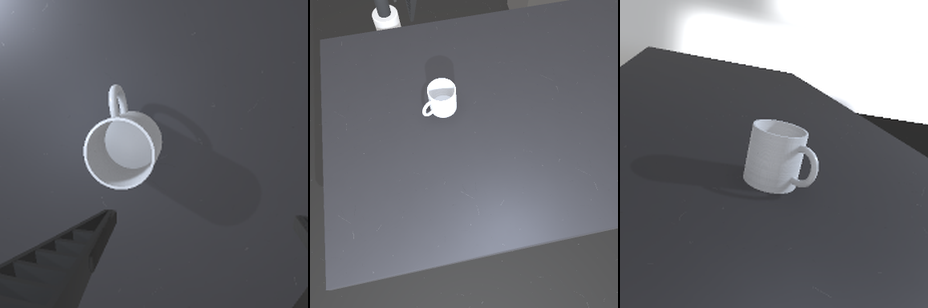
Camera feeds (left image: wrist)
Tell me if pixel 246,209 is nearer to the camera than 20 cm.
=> nope
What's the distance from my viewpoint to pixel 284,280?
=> about 46.0 cm
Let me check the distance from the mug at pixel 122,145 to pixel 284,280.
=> about 33.1 cm
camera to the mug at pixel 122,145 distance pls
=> about 43.7 cm
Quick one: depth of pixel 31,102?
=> about 44.4 cm
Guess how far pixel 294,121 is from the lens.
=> about 40.6 cm
